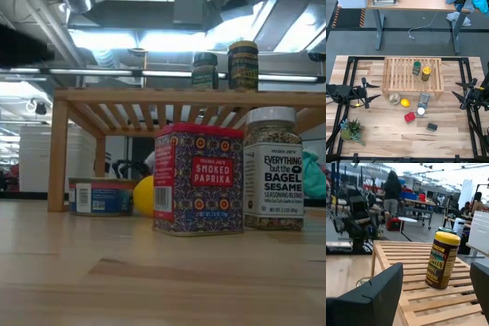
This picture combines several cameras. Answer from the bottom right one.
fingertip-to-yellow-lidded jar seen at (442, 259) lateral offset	right by 2.5 cm
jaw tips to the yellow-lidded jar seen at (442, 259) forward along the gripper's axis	14.5 cm
